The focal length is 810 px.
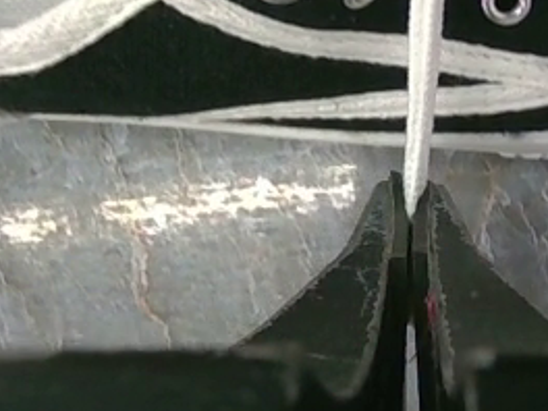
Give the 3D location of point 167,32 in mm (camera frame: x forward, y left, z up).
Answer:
(126, 16, 27)

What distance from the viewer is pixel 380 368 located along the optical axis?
0.242ft

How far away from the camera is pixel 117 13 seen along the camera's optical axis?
0.123 meters

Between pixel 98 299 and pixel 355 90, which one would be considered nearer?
pixel 355 90

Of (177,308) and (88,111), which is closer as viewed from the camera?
(88,111)

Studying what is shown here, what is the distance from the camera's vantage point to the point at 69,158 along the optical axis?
21.2 cm

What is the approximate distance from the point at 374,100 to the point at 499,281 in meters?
0.053

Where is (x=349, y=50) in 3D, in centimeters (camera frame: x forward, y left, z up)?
(13.1, -1.2, 2.5)

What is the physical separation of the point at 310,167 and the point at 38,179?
0.068 meters

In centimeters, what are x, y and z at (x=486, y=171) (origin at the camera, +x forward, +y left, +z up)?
(19.0, -5.1, 0.8)

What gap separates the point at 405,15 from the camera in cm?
12.7

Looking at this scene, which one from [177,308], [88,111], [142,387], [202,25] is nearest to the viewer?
[142,387]

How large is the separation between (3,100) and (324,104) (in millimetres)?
54

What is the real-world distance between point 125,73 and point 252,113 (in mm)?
24

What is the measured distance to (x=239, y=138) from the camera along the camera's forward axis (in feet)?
0.660

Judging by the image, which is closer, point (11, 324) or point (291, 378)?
point (291, 378)

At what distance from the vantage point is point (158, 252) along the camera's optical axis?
0.213m

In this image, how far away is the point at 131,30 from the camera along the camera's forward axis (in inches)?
4.95

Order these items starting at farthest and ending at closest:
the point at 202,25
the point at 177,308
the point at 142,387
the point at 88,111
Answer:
the point at 177,308
the point at 88,111
the point at 202,25
the point at 142,387

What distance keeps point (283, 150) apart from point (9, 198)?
2.77 inches

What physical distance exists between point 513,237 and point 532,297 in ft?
0.052

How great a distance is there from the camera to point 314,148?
0.198 metres

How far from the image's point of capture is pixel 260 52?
132mm
